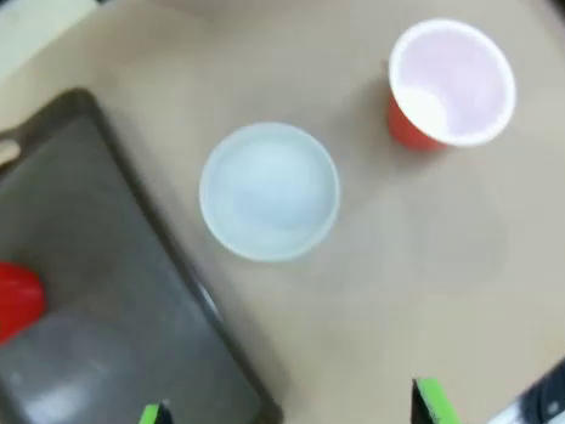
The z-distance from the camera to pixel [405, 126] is 328 mm.
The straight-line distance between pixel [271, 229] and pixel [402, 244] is 122 mm.
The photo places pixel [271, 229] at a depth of 389 mm.
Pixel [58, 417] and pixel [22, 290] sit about 140 mm from each other.
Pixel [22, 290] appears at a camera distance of 336 mm.
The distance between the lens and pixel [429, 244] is 394 mm.
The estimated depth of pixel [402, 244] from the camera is 395 mm.
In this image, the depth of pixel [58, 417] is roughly 368 mm.
